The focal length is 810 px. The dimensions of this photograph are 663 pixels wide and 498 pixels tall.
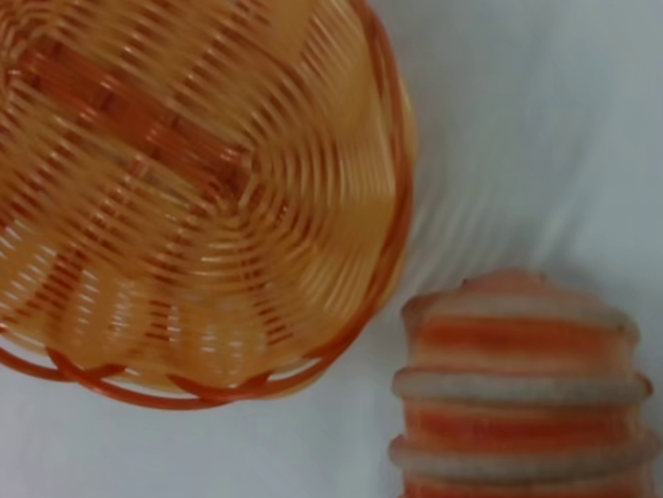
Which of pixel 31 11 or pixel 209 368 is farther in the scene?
pixel 31 11

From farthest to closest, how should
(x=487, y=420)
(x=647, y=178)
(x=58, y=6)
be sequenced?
1. (x=58, y=6)
2. (x=647, y=178)
3. (x=487, y=420)

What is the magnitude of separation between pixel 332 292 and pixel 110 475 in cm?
8.4

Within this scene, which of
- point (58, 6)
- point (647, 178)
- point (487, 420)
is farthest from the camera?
point (58, 6)

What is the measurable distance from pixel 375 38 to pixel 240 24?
39 millimetres

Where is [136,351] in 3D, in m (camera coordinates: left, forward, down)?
(0.050, 0.211, 0.026)

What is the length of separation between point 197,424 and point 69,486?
0.042 meters

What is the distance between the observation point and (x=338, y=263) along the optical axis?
0.698ft

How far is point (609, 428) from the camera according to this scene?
175 millimetres

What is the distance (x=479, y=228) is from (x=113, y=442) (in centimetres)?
11.8

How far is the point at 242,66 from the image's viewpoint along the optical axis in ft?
0.742

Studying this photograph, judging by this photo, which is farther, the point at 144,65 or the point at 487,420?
the point at 144,65

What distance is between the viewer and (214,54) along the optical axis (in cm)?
22.8

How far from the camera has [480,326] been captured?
0.183 m

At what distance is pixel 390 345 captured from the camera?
21.7 cm

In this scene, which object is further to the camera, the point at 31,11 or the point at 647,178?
the point at 31,11

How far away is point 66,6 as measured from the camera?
23.9 centimetres

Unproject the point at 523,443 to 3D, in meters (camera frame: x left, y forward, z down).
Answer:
(-0.040, 0.172, 0.041)

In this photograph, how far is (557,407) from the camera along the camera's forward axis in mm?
173

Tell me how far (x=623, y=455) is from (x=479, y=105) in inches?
3.69

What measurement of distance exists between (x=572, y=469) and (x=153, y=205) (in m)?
0.130

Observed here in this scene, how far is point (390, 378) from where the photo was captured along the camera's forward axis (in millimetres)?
216

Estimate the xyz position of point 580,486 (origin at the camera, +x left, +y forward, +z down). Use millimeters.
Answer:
(-52, 171, 49)
